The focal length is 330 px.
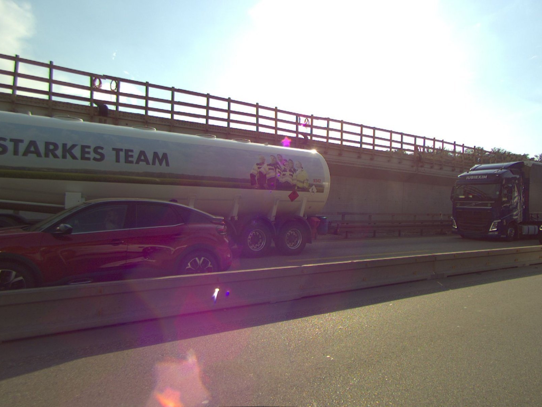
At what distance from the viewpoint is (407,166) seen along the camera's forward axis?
76.6ft

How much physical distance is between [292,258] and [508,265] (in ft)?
18.9

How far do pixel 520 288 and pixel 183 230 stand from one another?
252 inches

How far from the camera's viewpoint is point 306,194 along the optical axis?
423 inches

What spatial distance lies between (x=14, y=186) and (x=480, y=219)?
19178mm

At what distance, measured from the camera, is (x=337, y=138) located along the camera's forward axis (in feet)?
64.7

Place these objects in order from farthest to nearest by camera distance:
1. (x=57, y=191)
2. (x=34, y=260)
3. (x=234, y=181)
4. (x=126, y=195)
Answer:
(x=234, y=181), (x=126, y=195), (x=57, y=191), (x=34, y=260)

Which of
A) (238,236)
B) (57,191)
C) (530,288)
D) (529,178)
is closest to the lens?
(238,236)

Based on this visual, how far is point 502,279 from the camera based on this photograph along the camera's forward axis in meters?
7.23

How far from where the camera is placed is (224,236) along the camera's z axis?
233 inches

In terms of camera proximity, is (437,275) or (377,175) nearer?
(437,275)

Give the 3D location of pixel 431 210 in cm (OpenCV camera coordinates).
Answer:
(1258, 51, 2661)

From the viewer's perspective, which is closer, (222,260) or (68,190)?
(222,260)

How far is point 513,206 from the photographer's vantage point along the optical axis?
57.4 feet

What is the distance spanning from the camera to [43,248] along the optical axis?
174 inches

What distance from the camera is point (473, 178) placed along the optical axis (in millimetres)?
17656

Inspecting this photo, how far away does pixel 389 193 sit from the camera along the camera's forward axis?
2390cm

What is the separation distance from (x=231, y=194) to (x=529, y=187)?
17529mm

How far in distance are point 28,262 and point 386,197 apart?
2256cm

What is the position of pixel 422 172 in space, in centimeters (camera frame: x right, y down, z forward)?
(1088, -213, 2441)

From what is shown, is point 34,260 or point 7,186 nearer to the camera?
point 34,260

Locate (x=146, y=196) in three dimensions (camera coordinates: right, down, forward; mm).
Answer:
(-3072, -169, 8129)

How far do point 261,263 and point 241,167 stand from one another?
8.74ft
